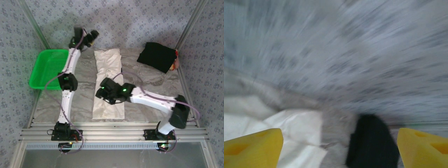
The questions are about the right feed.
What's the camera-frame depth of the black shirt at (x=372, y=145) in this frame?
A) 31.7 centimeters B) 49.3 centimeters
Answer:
B) 49.3 centimeters
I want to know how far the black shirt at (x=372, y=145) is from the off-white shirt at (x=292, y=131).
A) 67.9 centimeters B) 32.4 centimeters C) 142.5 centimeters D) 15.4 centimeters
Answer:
B) 32.4 centimeters
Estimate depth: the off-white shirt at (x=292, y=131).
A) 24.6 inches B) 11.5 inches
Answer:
B) 11.5 inches
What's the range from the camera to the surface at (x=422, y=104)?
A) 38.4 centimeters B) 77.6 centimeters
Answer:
A) 38.4 centimeters
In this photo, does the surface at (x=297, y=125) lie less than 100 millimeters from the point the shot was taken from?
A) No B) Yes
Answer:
A) No
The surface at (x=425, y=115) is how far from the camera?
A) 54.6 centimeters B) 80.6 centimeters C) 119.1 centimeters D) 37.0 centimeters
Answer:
A) 54.6 centimeters
